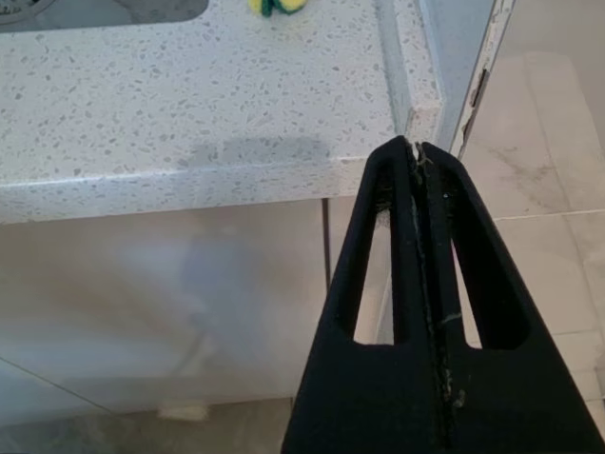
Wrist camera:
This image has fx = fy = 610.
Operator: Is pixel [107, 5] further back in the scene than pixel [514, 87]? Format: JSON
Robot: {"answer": true}
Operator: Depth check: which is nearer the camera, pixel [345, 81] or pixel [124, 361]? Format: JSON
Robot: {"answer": "pixel [345, 81]"}
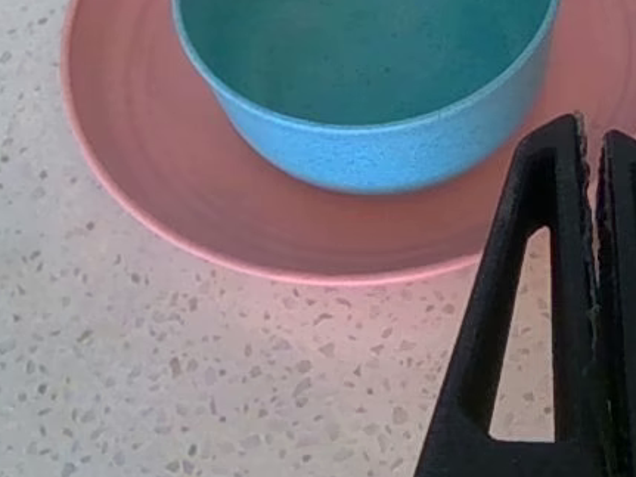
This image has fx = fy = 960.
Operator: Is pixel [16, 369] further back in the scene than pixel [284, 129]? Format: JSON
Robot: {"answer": true}
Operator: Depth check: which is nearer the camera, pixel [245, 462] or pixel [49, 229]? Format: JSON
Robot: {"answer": "pixel [245, 462]"}
